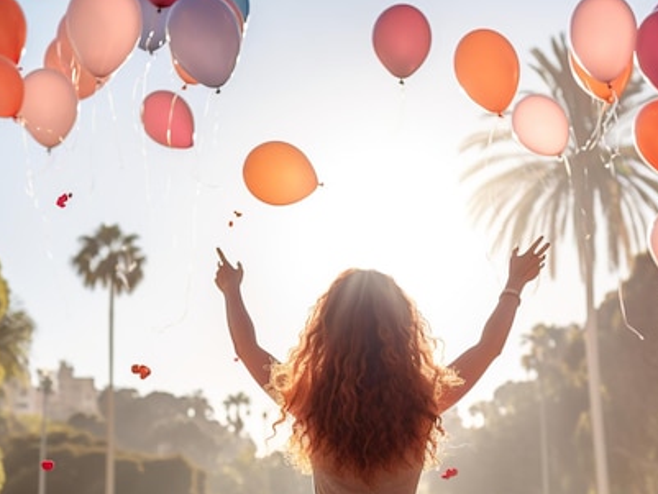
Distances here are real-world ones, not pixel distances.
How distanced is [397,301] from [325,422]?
0.43 meters

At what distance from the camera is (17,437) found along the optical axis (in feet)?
208

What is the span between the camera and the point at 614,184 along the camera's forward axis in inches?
903

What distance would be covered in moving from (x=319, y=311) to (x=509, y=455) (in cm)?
5343

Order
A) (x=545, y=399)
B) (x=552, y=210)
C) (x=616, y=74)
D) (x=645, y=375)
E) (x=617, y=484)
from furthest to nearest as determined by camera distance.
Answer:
1. (x=545, y=399)
2. (x=617, y=484)
3. (x=645, y=375)
4. (x=552, y=210)
5. (x=616, y=74)

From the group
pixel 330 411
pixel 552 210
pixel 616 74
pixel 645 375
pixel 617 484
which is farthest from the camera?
pixel 617 484

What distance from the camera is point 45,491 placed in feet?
191

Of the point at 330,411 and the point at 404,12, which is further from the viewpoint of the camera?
the point at 404,12

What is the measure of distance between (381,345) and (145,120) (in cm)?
629

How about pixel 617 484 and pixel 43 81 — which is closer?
pixel 43 81

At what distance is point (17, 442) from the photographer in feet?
204

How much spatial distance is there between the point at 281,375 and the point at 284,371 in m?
0.03

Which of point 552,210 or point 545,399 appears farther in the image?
point 545,399

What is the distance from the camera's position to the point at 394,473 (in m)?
2.91

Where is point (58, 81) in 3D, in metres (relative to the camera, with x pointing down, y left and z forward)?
(-1.35, 2.20, 8.26)

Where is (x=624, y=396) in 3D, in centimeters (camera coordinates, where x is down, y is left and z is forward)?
(505, -1000, 3324)

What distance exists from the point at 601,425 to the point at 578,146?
619cm

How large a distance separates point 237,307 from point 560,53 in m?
20.6

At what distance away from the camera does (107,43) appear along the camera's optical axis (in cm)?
767

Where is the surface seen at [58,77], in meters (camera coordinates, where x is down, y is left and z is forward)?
(-1.38, 2.21, 8.28)

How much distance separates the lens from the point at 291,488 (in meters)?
66.6

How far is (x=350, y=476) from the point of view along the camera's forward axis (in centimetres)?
292

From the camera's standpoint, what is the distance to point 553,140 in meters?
9.02
